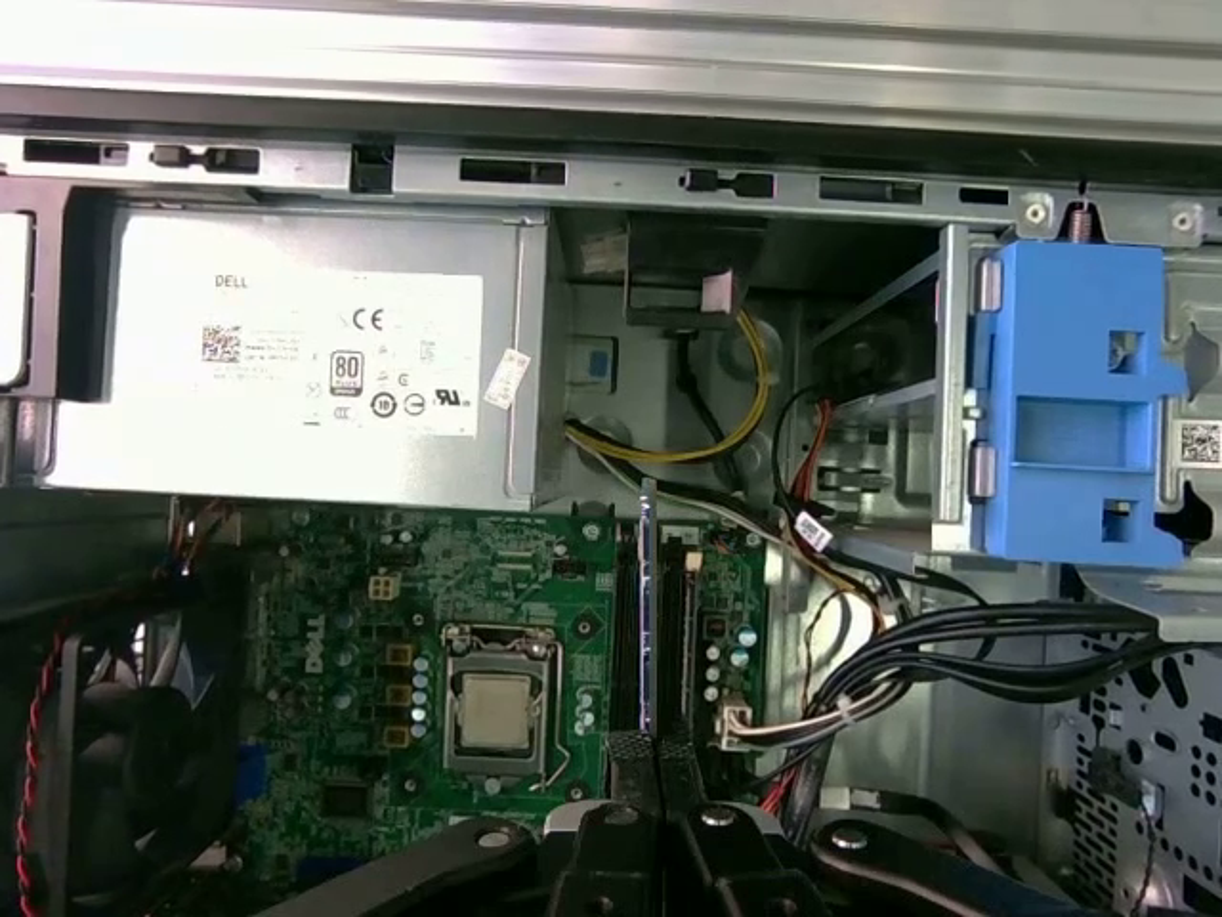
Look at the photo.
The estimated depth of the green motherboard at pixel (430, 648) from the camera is 34cm.
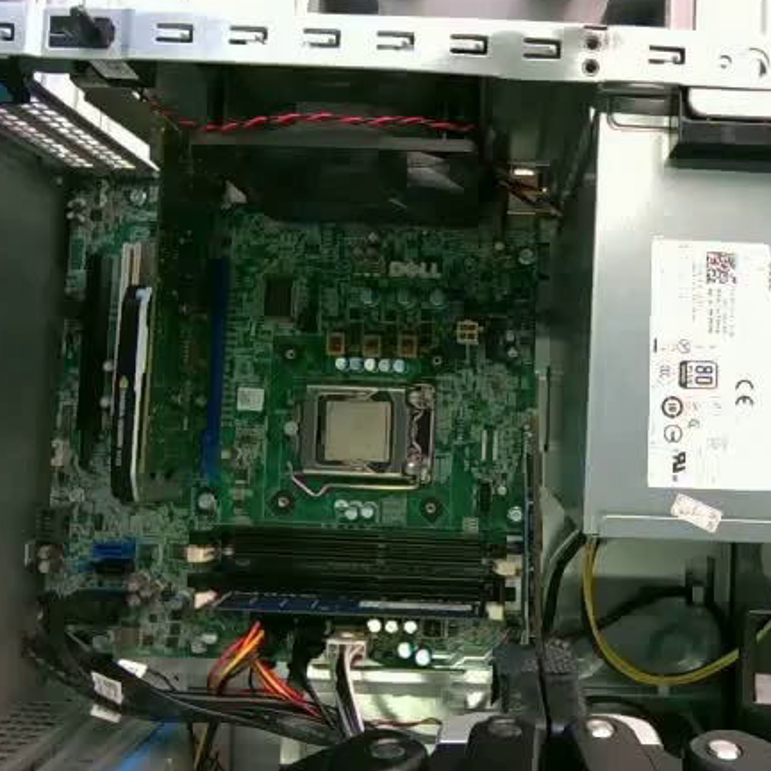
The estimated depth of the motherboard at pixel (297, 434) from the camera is 36cm.
